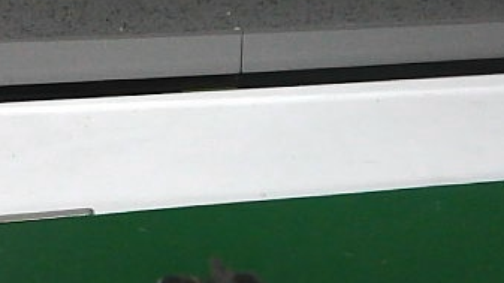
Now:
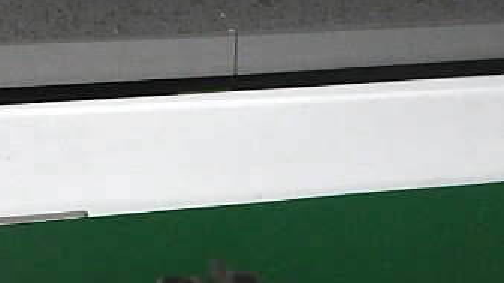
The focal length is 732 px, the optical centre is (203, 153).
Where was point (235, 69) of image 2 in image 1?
[241, 67]
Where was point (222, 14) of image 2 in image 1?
[227, 12]
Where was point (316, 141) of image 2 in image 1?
[321, 139]
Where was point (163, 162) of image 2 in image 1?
[168, 160]
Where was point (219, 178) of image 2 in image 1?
[223, 177]
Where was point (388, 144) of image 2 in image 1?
[393, 143]
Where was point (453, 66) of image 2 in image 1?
[459, 65]
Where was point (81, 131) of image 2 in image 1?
[86, 128]
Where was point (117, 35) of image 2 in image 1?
[122, 32]
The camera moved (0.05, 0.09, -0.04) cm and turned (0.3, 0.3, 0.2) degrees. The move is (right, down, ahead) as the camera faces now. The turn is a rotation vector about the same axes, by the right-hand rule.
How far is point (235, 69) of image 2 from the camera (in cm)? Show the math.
In image 1: (241, 67)
Lens distortion: small
Corrected for the turn = (241, 67) rotated by (-0.3, -0.3, -0.2) degrees = (237, 71)
Shift in x = 237 − 235 = 2 px, too small to triangulate
Depth by eye ≈ 57.7 cm
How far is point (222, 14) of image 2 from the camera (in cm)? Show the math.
In image 1: (227, 12)
Lens distortion: small
Corrected for the turn = (227, 12) rotated by (-0.3, -0.3, -0.2) degrees = (223, 16)
Shift in y = 16 − 14 = 2 px, too small to triangulate
Depth by eye ≈ 53.1 cm
